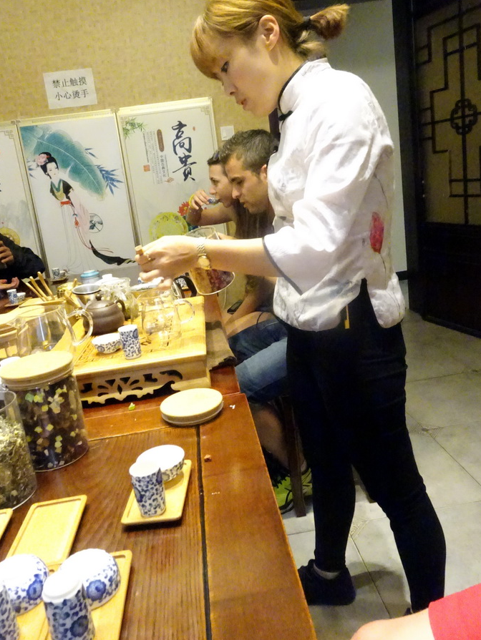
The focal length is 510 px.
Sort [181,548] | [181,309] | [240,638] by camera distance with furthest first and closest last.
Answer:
[181,309], [181,548], [240,638]

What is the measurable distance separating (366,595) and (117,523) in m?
1.03

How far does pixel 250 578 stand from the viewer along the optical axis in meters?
0.56

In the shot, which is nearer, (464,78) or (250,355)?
(250,355)

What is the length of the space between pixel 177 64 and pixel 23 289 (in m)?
1.78

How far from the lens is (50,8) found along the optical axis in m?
3.11

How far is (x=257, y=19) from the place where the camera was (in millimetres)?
941

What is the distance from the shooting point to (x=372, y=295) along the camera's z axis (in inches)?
37.8

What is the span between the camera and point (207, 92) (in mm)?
3316

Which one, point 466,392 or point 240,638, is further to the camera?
point 466,392

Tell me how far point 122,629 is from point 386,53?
16.2 feet

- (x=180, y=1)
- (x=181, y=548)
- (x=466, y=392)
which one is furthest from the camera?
(x=180, y=1)

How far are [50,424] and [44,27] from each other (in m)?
3.22

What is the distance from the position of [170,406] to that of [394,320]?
1.49 feet

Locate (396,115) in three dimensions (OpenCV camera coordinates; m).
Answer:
(1.43, -1.88, 4.66)

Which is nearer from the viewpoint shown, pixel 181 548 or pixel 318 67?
pixel 181 548

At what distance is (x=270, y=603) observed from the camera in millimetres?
526

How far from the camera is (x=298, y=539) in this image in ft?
5.43

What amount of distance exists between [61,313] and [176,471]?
18.8 inches

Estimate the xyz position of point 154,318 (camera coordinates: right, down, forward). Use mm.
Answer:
(-217, -4, 1279)

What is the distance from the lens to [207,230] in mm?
1446

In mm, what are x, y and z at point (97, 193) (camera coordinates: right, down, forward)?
(-958, -850, 3372)

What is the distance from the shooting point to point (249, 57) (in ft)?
3.18
